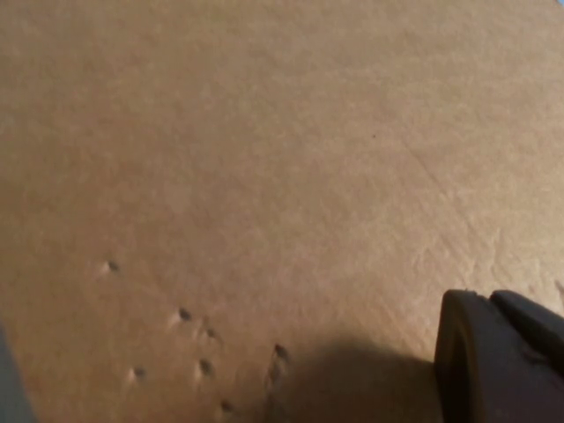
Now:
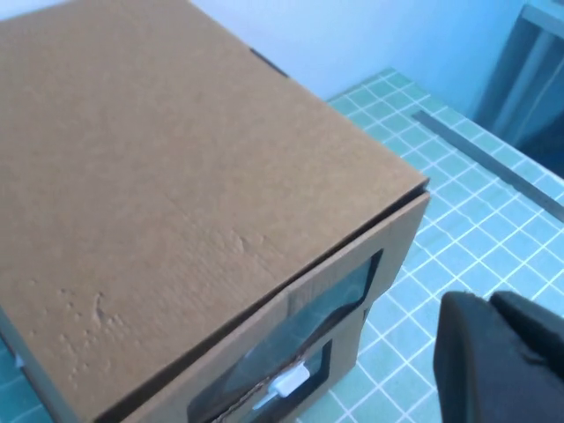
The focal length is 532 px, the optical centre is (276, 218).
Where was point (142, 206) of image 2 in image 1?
[361, 146]
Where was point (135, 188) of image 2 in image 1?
[345, 101]
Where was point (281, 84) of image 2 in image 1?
out of view
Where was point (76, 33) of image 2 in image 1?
out of view
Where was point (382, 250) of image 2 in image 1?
out of view
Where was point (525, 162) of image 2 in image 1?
out of view
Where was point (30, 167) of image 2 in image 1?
out of view
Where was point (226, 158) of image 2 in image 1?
[507, 98]
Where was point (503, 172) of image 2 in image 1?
out of view
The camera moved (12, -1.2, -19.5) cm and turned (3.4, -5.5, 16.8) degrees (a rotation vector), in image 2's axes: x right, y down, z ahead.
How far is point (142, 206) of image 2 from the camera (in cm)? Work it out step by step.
Match in image 1: (361, 146)
Lens distortion: small
Without the rotation = (361, 146) rotated by (-3.4, 5.5, -16.8) degrees = (392, 147)
Disparity in x = 392 - 142 = 250 px
Pixels from centre = 392 - 276 = 116 px
Depth = (focal length * move right - pixels from centre * move ahead) / disparity = (532 * 12 - 116 * (-19.5)) / 250 = (6384 - (-2262)) / 250 = 8646 / 250 = 34.6 cm
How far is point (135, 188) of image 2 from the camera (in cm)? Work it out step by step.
Match in image 1: (345, 101)
Lens distortion: small
Without the rotation = (345, 101) rotated by (-3.4, 5.5, -16.8) degrees = (363, 110)
Disparity in x = 363 - 135 = 228 px
Pixels from centre = 363 - 276 = 87 px
Depth = (focal length * move right - pixels from centre * move ahead) / disparity = (532 * 12 - 87 * (-19.5)) / 228 = (6384 - (-1696.5)) / 228 = 8080.5 / 228 = 35.4 cm
